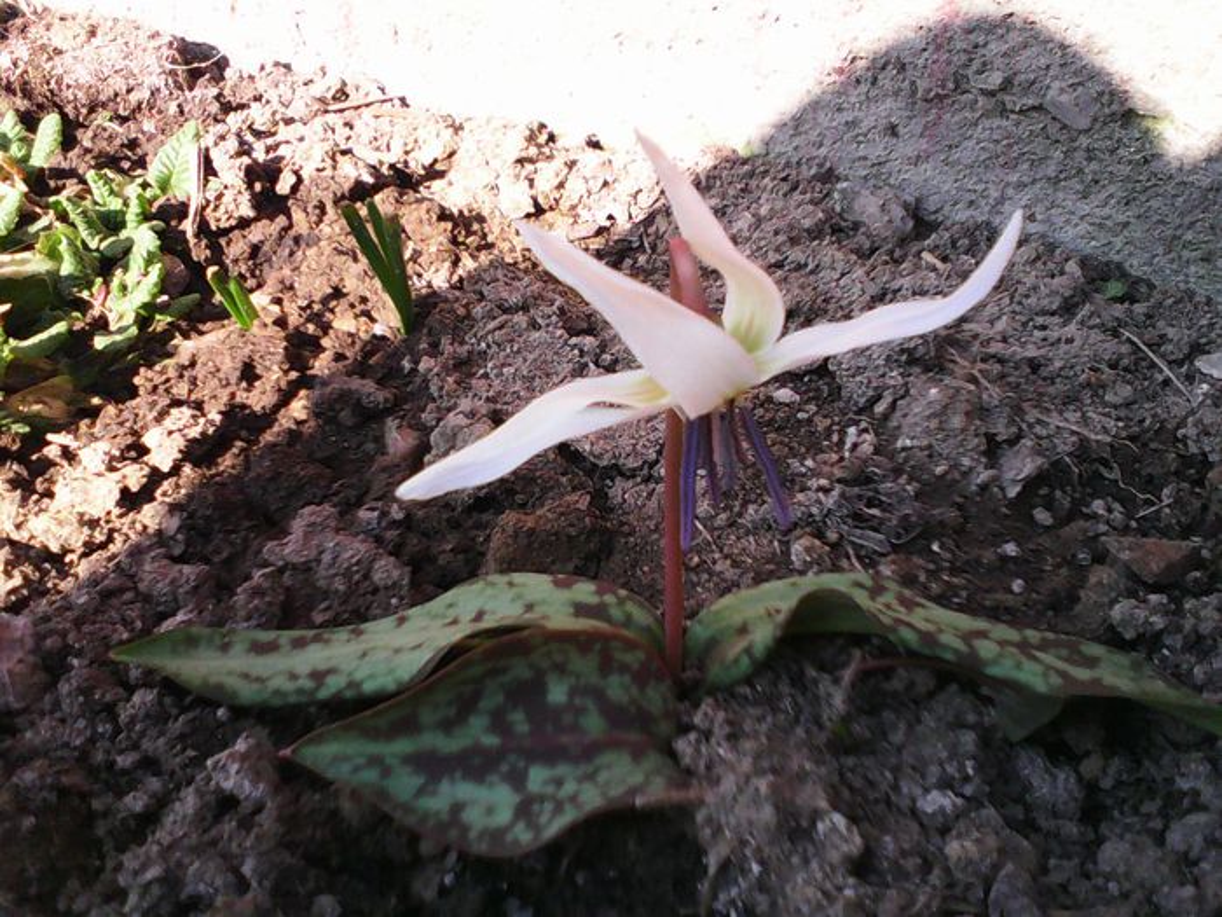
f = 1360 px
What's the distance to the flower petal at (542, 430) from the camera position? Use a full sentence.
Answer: The distance from the camera to the flower petal at (542, 430) is 17.8 cm.
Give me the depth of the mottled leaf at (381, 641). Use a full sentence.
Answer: Looking through the camera, the mottled leaf at (381, 641) is about 21.1 cm away.
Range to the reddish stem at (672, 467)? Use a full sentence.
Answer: The depth of the reddish stem at (672, 467) is 19.3 cm.
